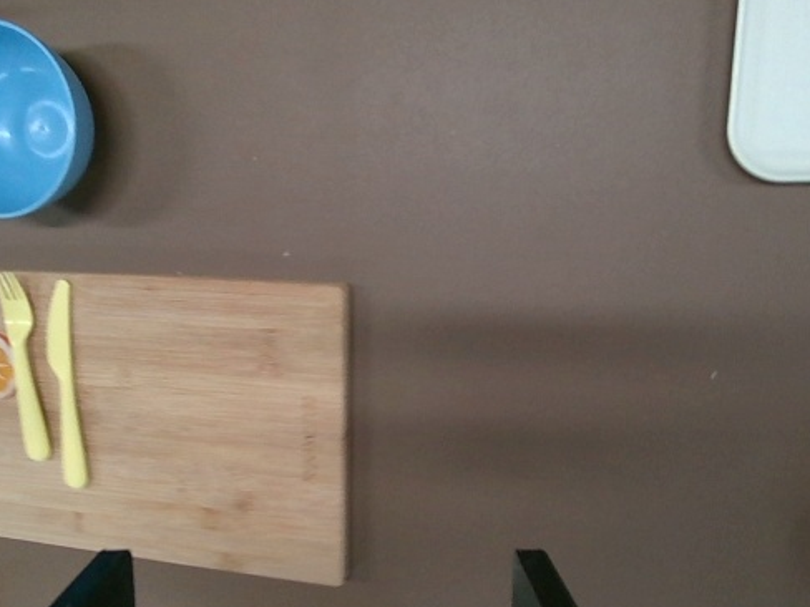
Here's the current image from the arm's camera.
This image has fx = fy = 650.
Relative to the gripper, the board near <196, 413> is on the left.
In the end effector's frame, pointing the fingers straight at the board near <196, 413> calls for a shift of 0.122 metres to the left and 0.040 metres down.
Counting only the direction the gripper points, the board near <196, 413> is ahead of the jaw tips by 0.336 metres.
